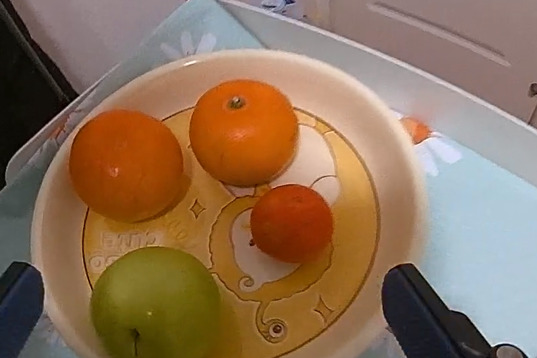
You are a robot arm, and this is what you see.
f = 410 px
I need the width of the small mandarin. [mm]
Around 38 millimetres across.
distance from the small mandarin at column 291, row 222 to the cream plate at column 400, row 179 in mm?
Somewhere around 60 millimetres.
Seen from the camera, which is farther off, the cream plate or the green apple?
I think the cream plate.
